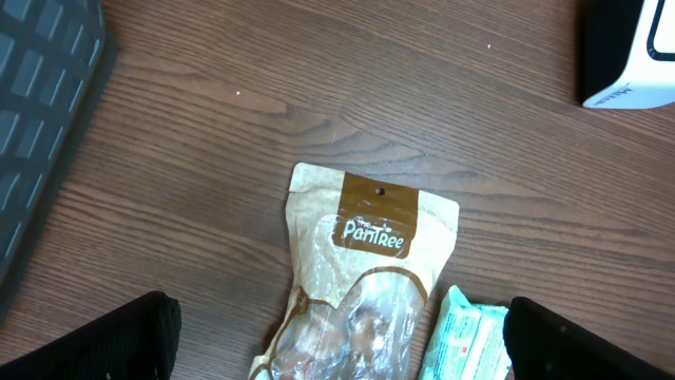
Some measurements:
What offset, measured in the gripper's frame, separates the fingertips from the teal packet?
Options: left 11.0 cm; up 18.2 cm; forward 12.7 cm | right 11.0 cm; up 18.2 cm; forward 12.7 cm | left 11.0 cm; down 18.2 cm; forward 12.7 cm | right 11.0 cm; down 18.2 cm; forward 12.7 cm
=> right 11.0 cm; down 18.2 cm; forward 12.7 cm
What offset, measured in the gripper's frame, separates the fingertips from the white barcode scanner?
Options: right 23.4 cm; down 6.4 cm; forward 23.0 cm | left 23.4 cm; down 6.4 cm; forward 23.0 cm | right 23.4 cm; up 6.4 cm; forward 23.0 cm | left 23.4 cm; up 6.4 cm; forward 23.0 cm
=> right 23.4 cm; up 6.4 cm; forward 23.0 cm
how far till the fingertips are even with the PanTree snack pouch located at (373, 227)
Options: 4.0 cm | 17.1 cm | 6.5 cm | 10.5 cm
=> 17.1 cm
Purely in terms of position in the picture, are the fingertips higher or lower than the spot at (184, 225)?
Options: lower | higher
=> lower
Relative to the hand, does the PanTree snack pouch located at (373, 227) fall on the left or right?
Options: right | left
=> right
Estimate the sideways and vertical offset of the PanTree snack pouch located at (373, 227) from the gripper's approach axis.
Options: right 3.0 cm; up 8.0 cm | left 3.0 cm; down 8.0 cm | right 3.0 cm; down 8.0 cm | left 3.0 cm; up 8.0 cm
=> right 3.0 cm; down 8.0 cm
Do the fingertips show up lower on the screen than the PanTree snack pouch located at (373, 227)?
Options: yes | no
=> yes
